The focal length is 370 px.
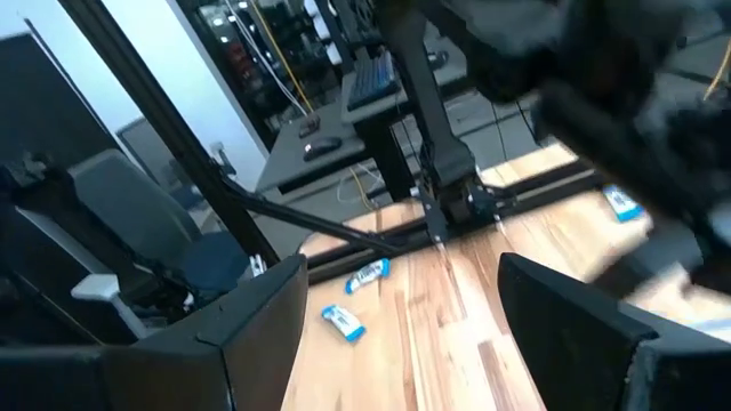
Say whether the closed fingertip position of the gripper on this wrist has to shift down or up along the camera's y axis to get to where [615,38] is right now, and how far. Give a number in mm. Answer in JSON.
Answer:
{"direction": "up", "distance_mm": 102}

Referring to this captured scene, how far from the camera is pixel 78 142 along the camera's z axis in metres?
1.97

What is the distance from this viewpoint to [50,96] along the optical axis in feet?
6.22

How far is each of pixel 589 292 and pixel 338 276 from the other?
0.65 meters

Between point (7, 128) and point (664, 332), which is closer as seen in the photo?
point (664, 332)

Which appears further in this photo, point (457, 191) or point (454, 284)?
point (457, 191)

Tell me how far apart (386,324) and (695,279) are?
1.386ft

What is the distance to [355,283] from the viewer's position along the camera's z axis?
0.66m

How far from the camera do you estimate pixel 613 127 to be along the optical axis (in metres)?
0.22

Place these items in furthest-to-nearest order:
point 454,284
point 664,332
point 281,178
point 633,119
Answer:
point 281,178, point 454,284, point 633,119, point 664,332

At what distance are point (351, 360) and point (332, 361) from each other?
0.101ft

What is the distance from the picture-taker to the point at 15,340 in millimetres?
1681

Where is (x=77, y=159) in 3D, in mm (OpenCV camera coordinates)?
(-1569, -247, 1943)

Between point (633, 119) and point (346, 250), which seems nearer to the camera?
point (633, 119)

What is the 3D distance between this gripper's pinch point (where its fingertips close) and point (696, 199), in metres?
0.18

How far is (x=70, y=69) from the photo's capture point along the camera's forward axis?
2106 mm

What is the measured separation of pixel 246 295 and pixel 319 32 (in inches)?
91.30

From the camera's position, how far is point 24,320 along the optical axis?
5.640 feet

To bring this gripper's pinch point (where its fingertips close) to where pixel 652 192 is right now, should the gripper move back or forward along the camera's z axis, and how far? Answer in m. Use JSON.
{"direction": "forward", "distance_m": 0.099}

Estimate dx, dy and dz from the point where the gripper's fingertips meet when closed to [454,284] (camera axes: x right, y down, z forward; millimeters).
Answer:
(115, 104, 463)

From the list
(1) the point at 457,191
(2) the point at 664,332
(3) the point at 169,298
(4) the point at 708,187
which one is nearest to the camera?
(2) the point at 664,332

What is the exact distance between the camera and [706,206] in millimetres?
188

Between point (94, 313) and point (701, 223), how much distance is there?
2501mm

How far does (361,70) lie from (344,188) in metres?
1.76

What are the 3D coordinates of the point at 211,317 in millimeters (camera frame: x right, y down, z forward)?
(-29, 20, 67)

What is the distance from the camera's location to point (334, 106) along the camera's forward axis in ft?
4.96

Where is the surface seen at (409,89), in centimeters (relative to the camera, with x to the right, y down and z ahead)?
(5.2, -16.4, 52.2)
